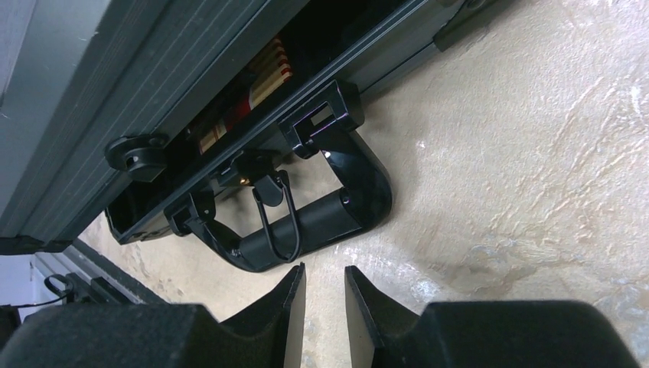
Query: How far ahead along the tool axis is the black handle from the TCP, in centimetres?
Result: 2.9
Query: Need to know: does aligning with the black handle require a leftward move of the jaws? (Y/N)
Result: N
